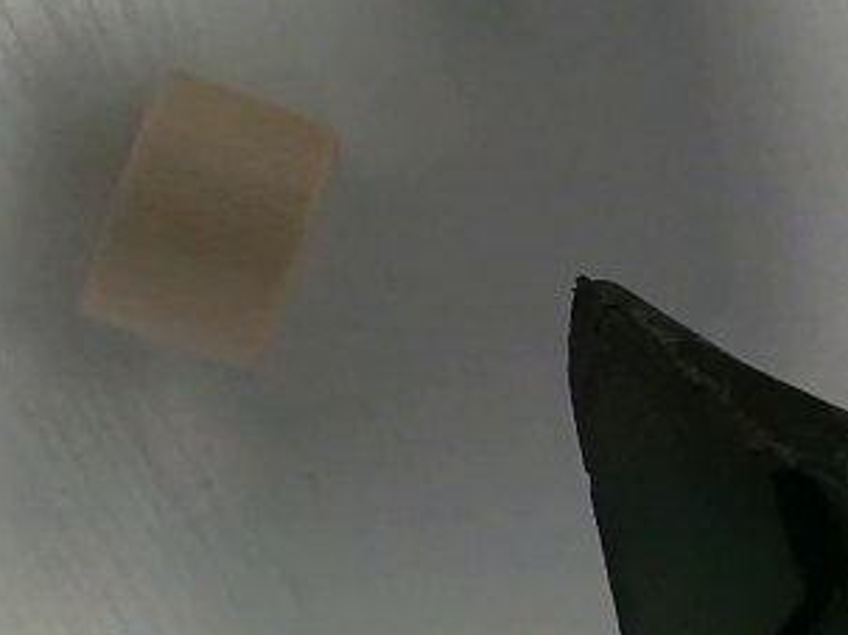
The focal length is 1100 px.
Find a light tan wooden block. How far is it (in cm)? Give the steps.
Position in the image: (228, 172)
Edge pixels: (168, 342), (252, 99)
Size in the image = sqrt((252 - 168)^2 + (342 - 99)^2) = 257 px
Physical size ≈ 4.2 cm
Distance = focal length * physical size / size in the image = 1100 * 4.2 / 257 = 18.0 cm
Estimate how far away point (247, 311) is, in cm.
17.2
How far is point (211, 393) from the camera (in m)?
0.194
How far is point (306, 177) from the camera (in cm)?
17.7
